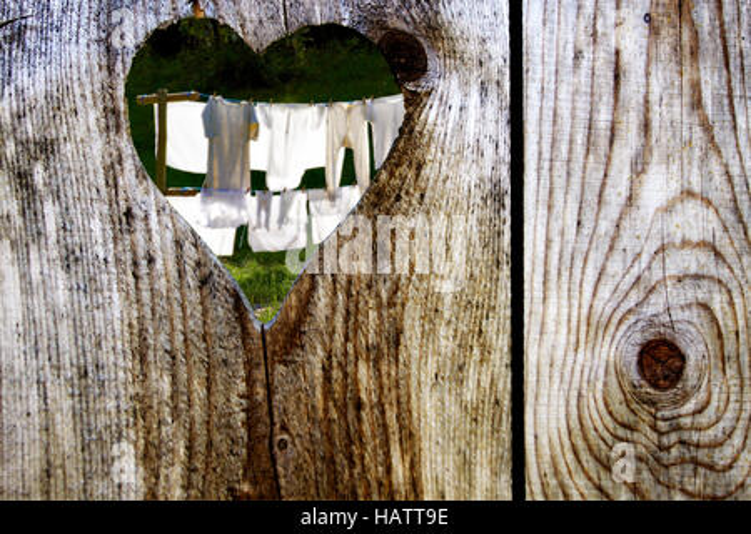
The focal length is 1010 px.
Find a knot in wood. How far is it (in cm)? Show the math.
Location: (661, 364)
Edges: (653, 339), (670, 387)
Span in the image = sqrt((670 - 653)^2 + (387 - 339)^2) = 51 px
Actual span ≈ 2.2 cm
Depth = focal length * actual span / span in the image = 1010 * 2.2 / 51 = 43.6 cm
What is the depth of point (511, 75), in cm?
43.1
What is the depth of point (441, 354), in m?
0.434
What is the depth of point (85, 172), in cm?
43.3
